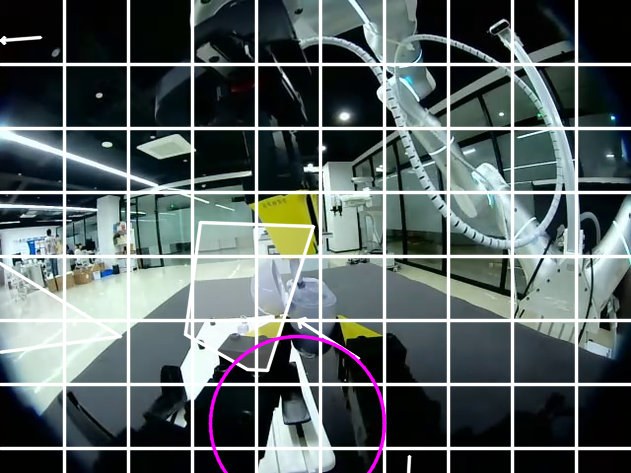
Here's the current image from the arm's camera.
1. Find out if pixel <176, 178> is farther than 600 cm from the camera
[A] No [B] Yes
[A] No
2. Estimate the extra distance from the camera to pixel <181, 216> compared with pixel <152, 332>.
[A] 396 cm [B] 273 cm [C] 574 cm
[A] 396 cm
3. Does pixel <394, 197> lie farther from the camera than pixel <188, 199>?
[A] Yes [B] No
[B] No
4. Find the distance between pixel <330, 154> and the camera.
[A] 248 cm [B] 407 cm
[B] 407 cm
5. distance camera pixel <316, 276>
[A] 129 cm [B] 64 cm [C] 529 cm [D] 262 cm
[B] 64 cm
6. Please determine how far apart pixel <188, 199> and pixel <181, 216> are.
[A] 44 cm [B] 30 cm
[A] 44 cm
